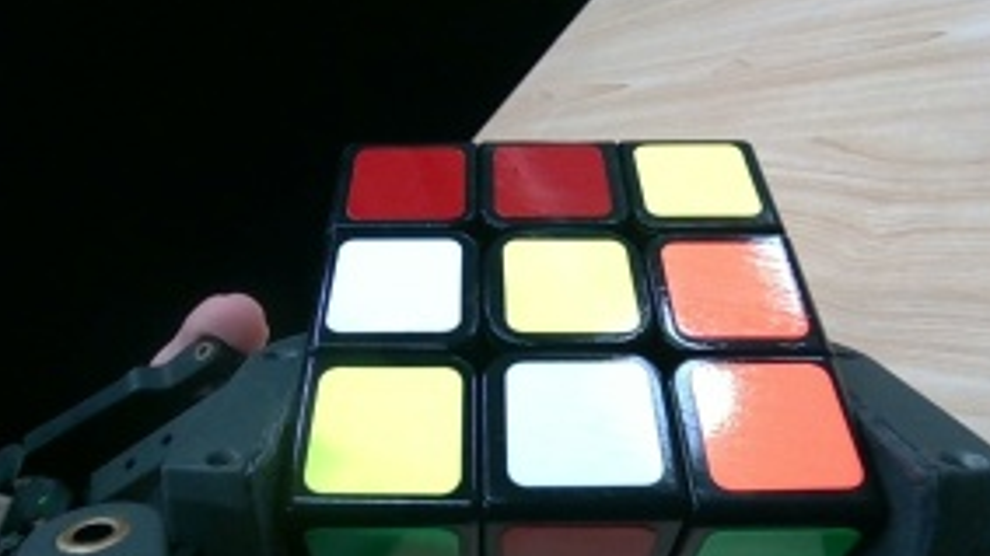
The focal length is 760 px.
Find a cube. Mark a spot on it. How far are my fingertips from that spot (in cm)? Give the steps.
Where the fingertips would meet: pixel (547, 383), depth ~ 11.2 cm
Cube: pixel (571, 288), depth ~ 8.8 cm
Forward = object depth - fingertip depth = 8.8 - 11.2 = -2.4 cm
Right of the fingertips ~ 0.1 cm
Down from the fingertips ~ -1.2 cm
Total distance = sqrt(forward**2 + right**2 + down**2) = sqrt((-2.4)**2 + 0.1**2 + (-1.2)**2) = 2.7 cm
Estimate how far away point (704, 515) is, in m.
0.074
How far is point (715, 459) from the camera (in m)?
0.076
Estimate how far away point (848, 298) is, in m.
0.245
